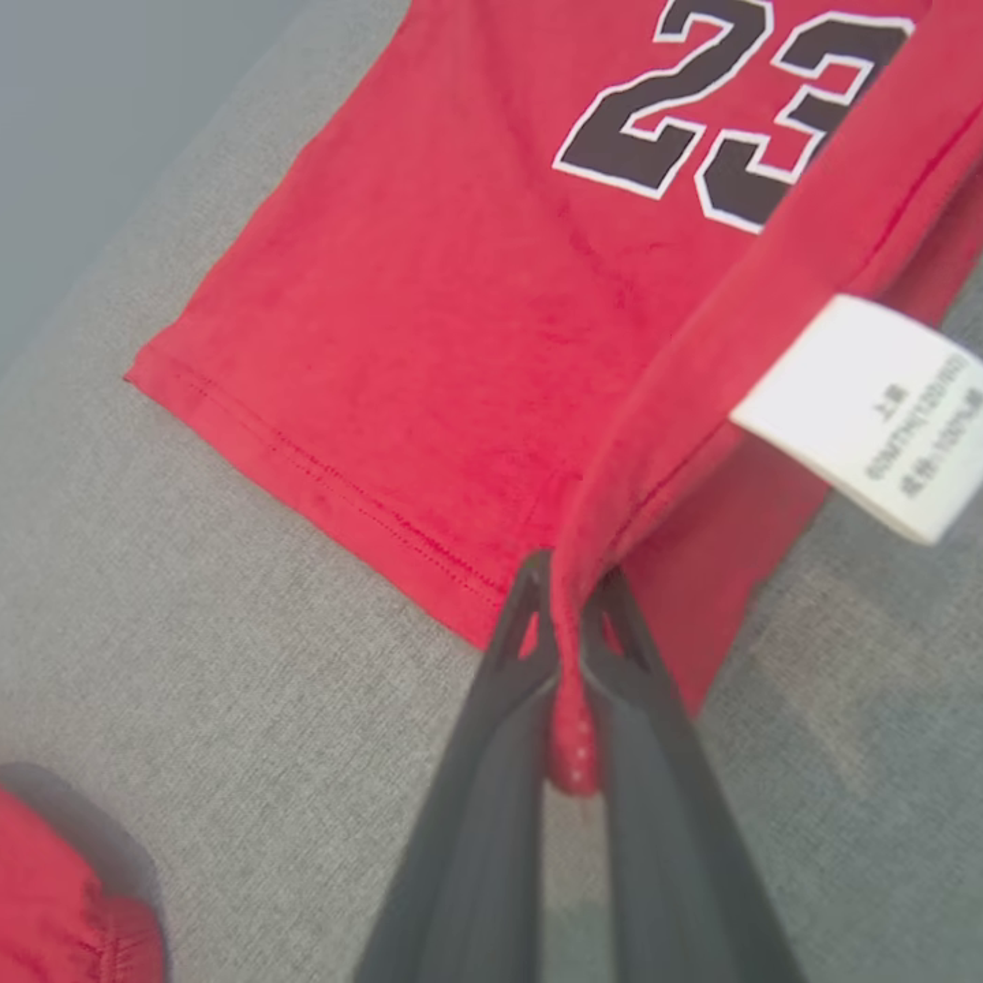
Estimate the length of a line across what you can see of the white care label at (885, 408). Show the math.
Actual size ~ 2.5 cm
Edges: (832, 486), (938, 332)
Size in the image = sqrt((938 - 832)**2 + (486 - 332)**2) = 187 px
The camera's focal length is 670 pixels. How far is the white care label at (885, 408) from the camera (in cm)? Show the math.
Depth = focal length * actual size / size in the image = 670 * 2.5 / 187 = 9.0 cm
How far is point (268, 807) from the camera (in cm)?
18.3
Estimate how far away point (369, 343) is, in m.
0.217
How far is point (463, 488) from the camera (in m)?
0.190
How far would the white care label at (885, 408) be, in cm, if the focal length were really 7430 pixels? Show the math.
Depth = focal length * actual size / size in the image = 7430 * 2.5 / 187 = 99.3 cm
